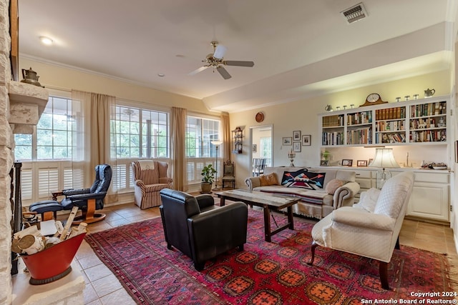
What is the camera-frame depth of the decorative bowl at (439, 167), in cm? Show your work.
Edges: (432, 167), (447, 167)
Real span across the view ~ 24.3 cm
Span in the image = 447 - 432 = 15 px
Focal length ~ 210 px
Depth = focal length * real span / span in the image = 210 * 24.3 / 15 = 340.2 cm
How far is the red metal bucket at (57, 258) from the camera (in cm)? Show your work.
Edges: (21, 257), (86, 234)
Real span across the view ~ 39.2 cm
Span in the image = sqrt((86 - 21)**2 + (257 - 234)**2) = 69 px
Depth = focal length * real span / span in the image = 210 * 39.2 / 69 = 119.3 cm
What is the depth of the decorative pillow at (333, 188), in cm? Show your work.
Edges: (327, 193), (340, 180)
Real span across the view ~ 32.7 cm
Span in the image = sqrt((340 - 327)**2 + (193 - 180)**2) = 18 px
Depth = focal length * real span / span in the image = 210 * 32.7 / 18 = 381.5 cm
